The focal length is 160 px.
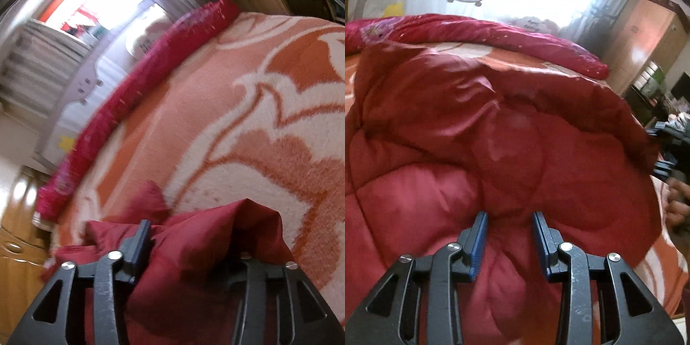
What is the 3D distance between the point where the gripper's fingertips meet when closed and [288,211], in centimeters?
11.8

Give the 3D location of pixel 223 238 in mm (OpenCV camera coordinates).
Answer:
(28, 36, 82)

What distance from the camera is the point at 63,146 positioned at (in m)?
1.297

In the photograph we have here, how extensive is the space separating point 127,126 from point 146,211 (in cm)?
45.7

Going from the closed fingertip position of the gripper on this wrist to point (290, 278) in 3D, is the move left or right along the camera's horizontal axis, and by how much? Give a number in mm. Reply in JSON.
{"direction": "right", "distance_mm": 53}

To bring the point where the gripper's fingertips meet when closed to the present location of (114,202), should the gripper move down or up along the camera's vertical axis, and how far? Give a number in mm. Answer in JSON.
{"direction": "down", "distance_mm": 36}

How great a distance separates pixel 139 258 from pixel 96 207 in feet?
1.604

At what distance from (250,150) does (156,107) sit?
36.7cm

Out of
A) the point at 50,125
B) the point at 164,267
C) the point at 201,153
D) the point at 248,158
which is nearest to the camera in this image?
the point at 164,267

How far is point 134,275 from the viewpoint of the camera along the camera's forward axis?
0.226 ft

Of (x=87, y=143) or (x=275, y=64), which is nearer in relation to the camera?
(x=275, y=64)

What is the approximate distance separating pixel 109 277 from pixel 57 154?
1710mm

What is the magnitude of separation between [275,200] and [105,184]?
50.3 centimetres

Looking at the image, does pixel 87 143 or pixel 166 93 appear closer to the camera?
pixel 166 93

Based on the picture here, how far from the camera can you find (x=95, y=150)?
736 millimetres

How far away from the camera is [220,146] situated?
0.796 ft

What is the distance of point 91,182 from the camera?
65.4cm

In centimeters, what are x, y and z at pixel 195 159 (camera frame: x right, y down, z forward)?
(3.8, -2.1, 26.7)

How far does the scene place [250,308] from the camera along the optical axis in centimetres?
4.1

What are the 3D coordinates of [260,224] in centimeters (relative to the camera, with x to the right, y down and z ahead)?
(5.6, 3.3, 8.9)

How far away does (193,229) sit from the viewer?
0.289 feet

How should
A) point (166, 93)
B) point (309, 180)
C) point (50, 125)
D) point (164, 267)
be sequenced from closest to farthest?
point (164, 267)
point (309, 180)
point (166, 93)
point (50, 125)

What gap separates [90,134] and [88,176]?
0.209 m

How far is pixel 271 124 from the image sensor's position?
7.55 inches

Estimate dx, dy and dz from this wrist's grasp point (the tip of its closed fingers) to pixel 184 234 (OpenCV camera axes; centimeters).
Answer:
(0.1, -0.8, -3.8)

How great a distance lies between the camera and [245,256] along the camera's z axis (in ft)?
0.248

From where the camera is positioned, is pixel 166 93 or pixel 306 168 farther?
pixel 166 93
